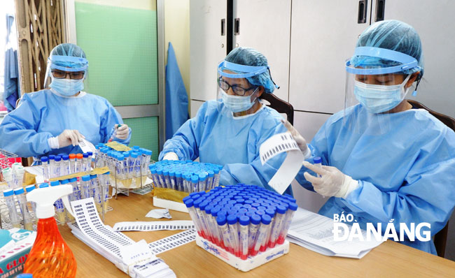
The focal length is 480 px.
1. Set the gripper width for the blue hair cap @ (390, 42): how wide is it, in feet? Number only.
0.6
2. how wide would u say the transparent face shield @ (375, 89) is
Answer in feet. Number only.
0.6
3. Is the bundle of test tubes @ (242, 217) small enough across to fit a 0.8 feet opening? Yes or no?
yes
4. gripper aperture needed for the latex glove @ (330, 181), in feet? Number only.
0.3
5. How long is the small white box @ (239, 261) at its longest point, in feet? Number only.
0.7
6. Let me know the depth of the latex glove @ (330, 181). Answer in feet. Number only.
4.4
